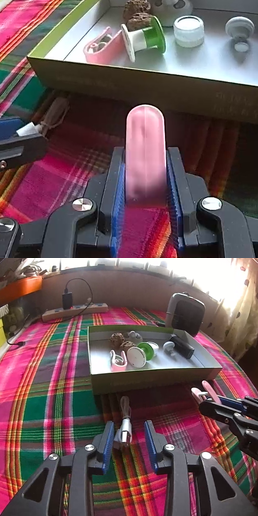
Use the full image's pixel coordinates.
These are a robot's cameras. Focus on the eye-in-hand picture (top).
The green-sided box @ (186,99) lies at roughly 16 cm from the camera.
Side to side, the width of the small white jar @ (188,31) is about 3 cm.
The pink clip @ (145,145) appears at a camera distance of 11 cm.
